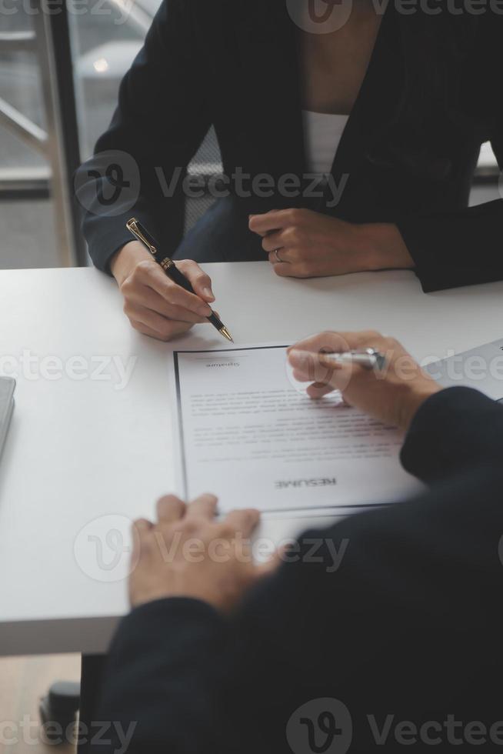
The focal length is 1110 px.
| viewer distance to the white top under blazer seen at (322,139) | 1281 millimetres |
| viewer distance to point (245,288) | 1128 millimetres |
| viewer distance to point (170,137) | 1293 millimetres |
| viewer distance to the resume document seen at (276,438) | 916 millimetres |
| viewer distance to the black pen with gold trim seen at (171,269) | 1064 millimetres |
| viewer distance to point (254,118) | 1256 millimetres |
